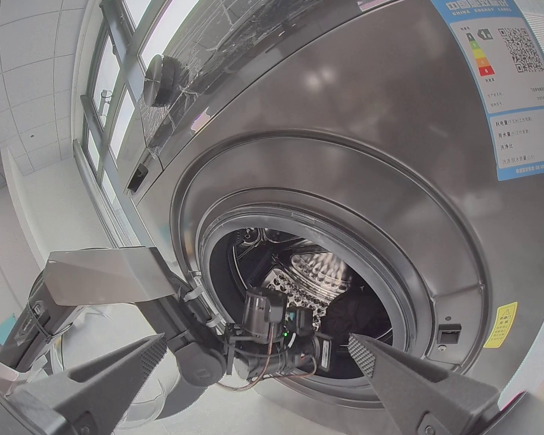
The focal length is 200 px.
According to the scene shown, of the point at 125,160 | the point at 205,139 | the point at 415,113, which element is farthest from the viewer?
the point at 125,160

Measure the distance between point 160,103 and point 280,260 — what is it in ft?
1.749

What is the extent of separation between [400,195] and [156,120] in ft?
0.840

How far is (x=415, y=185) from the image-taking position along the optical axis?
109mm

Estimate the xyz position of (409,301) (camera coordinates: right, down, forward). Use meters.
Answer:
(0.120, 0.069, 0.141)

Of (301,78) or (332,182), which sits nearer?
(301,78)

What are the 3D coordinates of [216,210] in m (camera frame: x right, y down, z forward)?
(-0.068, -0.009, 0.234)

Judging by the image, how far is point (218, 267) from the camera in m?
0.314

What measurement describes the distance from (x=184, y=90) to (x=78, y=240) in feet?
12.000

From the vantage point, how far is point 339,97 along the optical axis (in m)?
0.111

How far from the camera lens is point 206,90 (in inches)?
5.94

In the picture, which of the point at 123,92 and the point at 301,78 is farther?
the point at 123,92

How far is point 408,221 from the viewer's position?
0.123m

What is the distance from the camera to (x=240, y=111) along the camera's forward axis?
149 millimetres

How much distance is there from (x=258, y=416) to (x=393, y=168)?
2.449 feet

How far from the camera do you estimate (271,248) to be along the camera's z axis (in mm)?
611

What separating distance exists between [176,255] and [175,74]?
0.985 feet

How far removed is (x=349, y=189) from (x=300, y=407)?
555 mm

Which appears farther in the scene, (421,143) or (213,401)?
(213,401)

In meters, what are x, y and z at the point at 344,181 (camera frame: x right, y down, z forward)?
(0.053, -0.027, 0.138)

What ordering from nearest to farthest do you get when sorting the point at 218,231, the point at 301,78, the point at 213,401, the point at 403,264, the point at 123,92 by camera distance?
the point at 301,78
the point at 403,264
the point at 218,231
the point at 213,401
the point at 123,92

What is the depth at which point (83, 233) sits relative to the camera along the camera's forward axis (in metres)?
2.294

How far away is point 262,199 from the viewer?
0.191m
